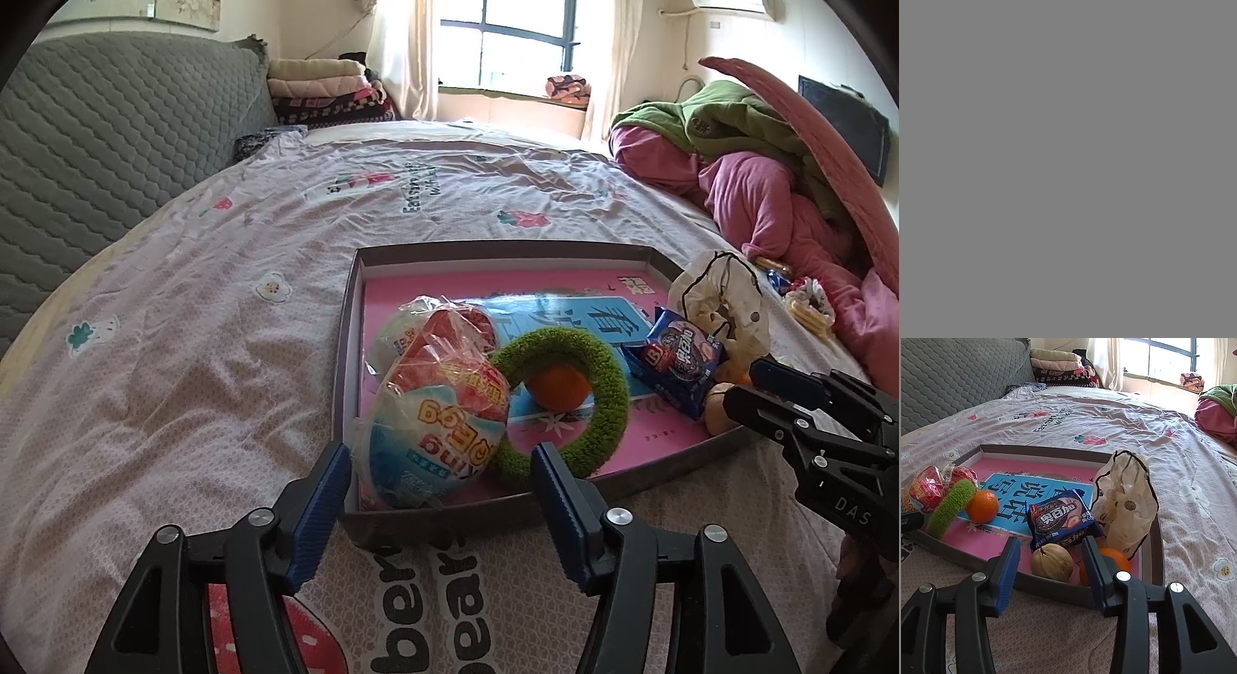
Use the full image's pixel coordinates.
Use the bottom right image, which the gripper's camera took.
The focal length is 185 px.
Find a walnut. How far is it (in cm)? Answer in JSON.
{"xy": [1051, 566], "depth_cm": 12.5}
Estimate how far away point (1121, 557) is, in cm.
11.9
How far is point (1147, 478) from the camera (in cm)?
13.4
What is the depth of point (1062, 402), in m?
0.739
